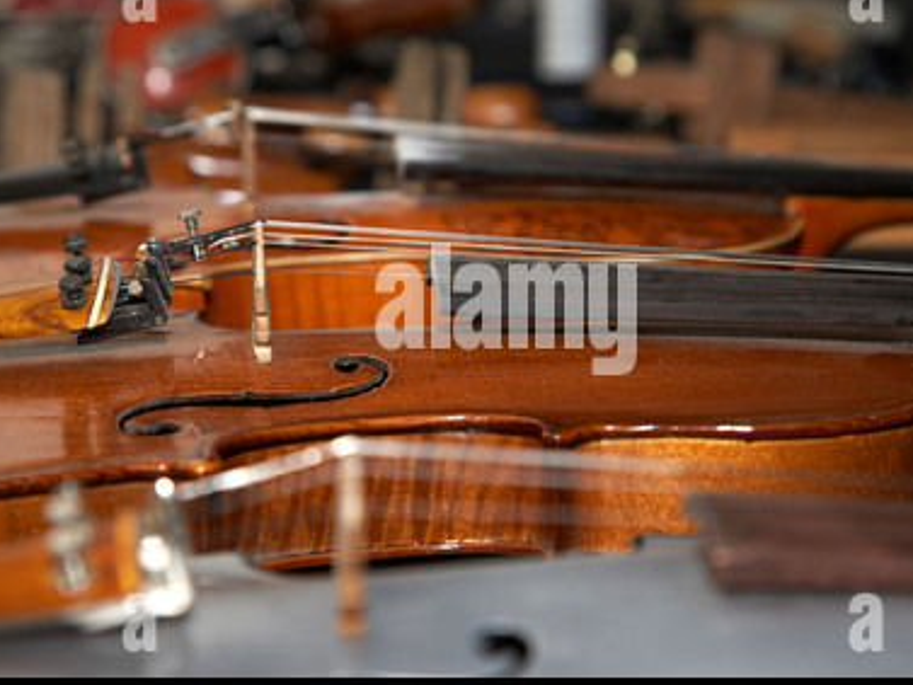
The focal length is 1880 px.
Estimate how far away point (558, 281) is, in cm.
47.6
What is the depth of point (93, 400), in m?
0.449
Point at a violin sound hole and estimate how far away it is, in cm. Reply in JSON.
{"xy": [255, 398], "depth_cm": 44.9}
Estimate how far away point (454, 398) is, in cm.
45.1
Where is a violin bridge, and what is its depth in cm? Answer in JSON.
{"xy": [260, 301], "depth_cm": 47.0}
